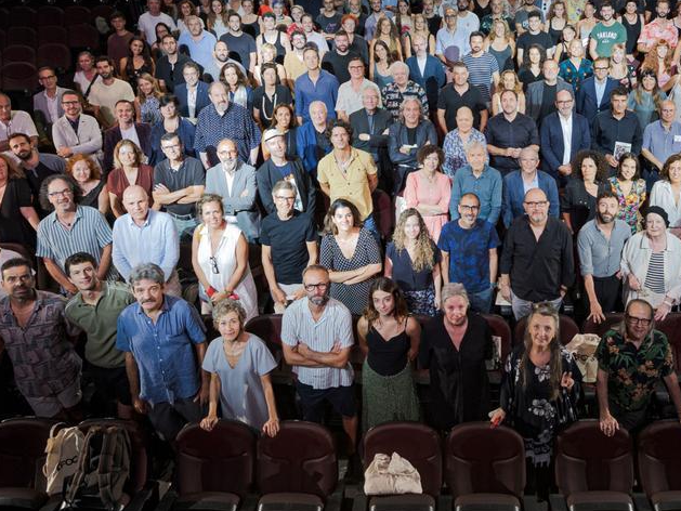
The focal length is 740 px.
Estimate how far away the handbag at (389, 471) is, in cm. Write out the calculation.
Edge pixels: (363, 474), (420, 474)
True size ~ 26.4 cm
Size in pixels = 420 - 363 = 57 px
Distance = focal length * true size / size in pixels = 740 * 26.4 / 57 = 342.7 cm
